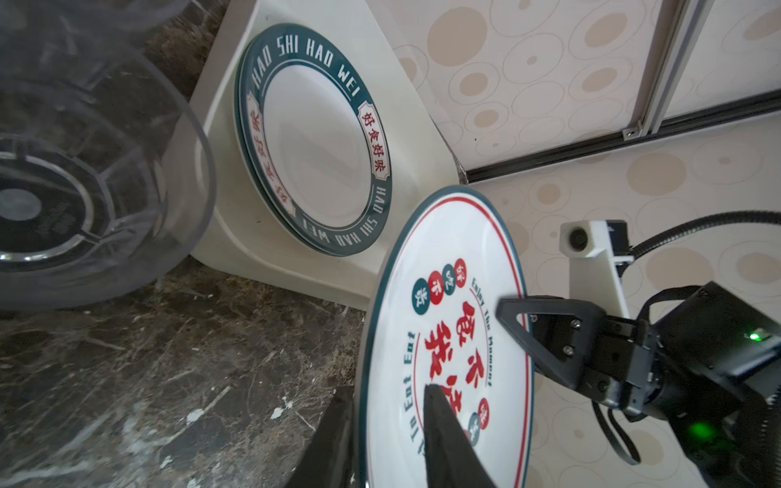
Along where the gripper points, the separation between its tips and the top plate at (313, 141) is 223 mm.
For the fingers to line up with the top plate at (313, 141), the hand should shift 69 mm left.
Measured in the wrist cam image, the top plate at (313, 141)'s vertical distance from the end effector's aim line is 51 mm up.
